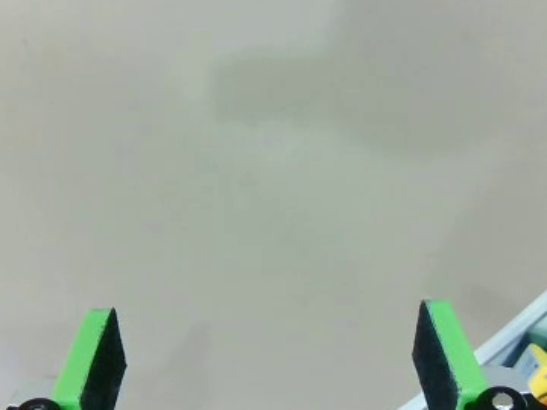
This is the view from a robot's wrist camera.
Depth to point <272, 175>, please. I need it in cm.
around 30.4 centimeters
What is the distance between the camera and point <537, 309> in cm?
around 46.7 centimeters
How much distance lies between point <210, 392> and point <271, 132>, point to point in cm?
around 19.1 centimeters
